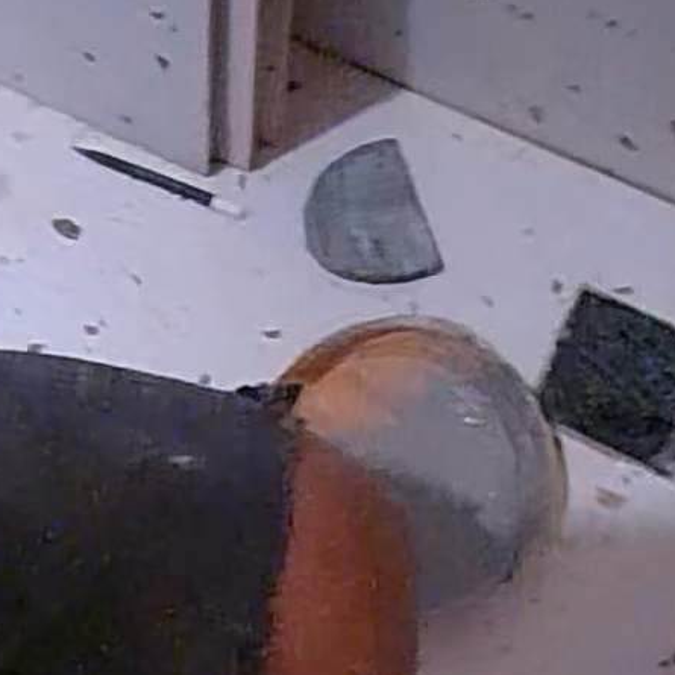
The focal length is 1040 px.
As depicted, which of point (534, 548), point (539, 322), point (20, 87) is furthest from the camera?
point (20, 87)

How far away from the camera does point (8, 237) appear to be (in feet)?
2.571

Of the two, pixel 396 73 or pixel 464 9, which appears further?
pixel 396 73

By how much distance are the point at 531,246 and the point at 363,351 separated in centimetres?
16.0

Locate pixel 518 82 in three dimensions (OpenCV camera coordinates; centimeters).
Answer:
(13.8, -19.4, 78.2)

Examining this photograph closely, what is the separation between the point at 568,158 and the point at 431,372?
9.09 inches

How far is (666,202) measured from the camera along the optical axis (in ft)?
2.640

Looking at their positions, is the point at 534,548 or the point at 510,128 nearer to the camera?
the point at 534,548

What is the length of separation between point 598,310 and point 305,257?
0.721 ft

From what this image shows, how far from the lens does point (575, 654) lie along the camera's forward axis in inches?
26.55

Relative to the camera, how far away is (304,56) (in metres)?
0.829

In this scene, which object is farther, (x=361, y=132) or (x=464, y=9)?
(x=361, y=132)

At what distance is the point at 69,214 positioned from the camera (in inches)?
31.26

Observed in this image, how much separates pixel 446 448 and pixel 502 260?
0.154 metres

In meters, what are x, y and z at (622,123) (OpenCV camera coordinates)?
(0.210, -0.157, 0.759)

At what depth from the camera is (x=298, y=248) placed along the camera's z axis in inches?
30.65

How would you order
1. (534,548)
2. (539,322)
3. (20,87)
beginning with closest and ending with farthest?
(534,548)
(539,322)
(20,87)

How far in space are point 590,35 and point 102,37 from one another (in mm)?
361

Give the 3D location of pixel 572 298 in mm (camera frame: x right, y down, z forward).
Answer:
(174, -30, 772)

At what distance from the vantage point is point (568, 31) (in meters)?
0.701

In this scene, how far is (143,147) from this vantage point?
2.681 ft

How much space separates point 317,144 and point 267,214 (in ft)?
0.238

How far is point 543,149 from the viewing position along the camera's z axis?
2.702ft
